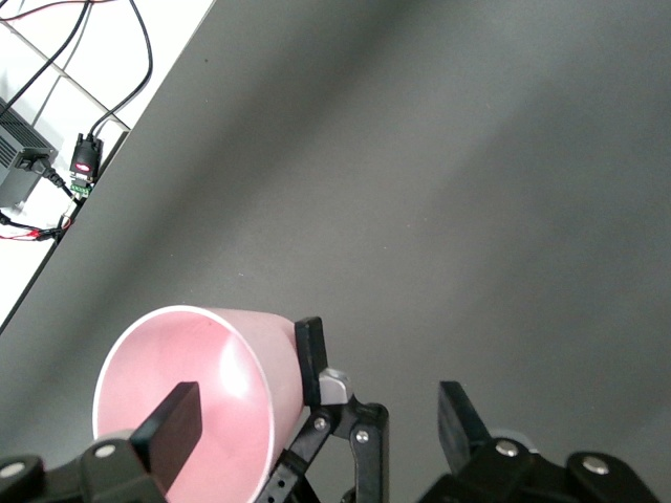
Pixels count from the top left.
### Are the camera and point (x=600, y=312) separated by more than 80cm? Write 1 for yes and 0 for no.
0

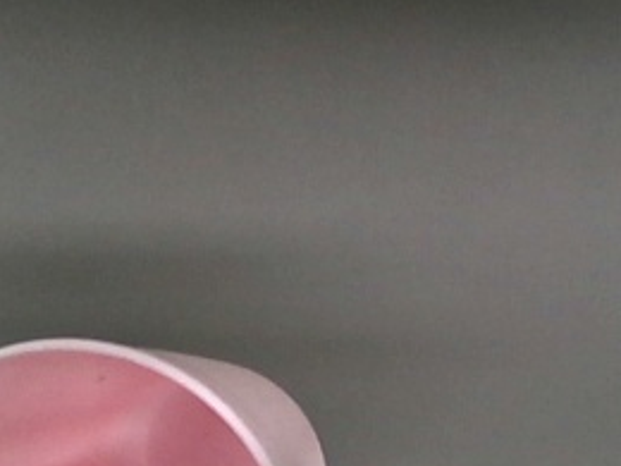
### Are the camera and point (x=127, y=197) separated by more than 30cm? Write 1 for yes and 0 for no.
1

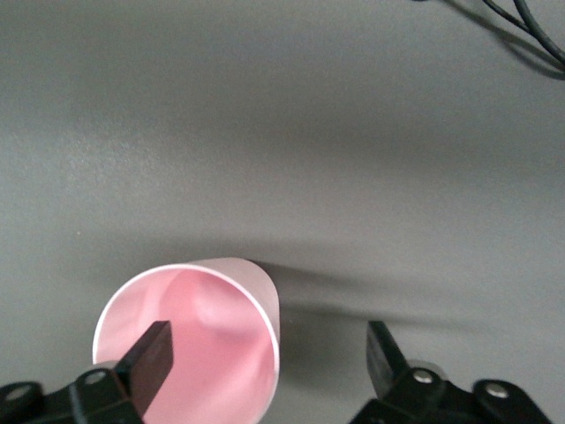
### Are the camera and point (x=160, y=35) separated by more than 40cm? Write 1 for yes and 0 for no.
0

